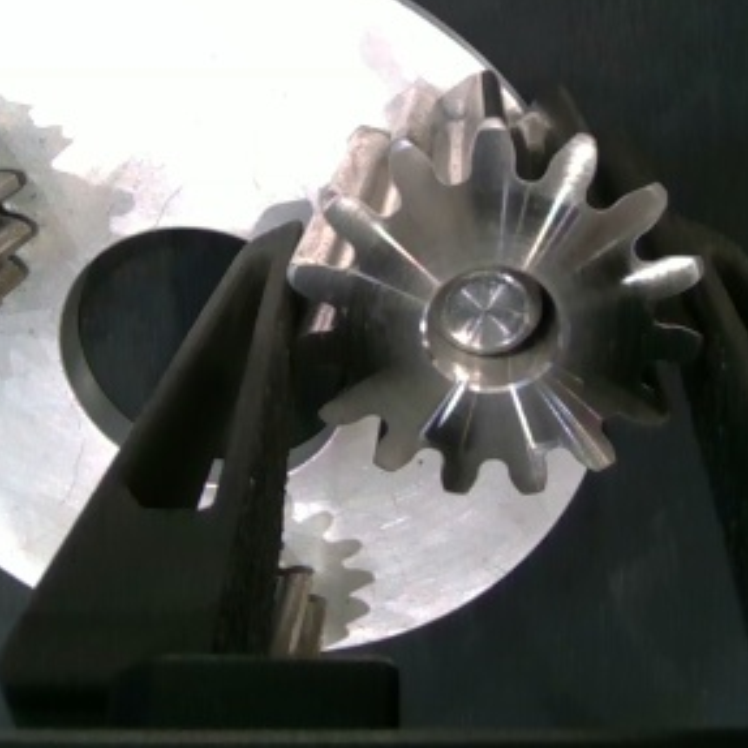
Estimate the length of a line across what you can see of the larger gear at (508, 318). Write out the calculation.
Actual size ≈ 4.6 cm
Endpoints: (336, 199), (653, 418)
Size in pixels = sqrt((653 - 336)^2 + (418 - 199)^2) = 385 px
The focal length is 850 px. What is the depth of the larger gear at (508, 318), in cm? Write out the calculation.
Depth = focal length * actual size / size in pixels = 850 * 4.6 / 385 = 10.2 cm
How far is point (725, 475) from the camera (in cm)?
9.5
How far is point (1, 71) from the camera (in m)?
0.122
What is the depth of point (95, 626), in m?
0.067
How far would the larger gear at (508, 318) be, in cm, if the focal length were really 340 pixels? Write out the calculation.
Depth = focal length * actual size / size in pixels = 340 * 4.6 / 385 = 4.1 cm
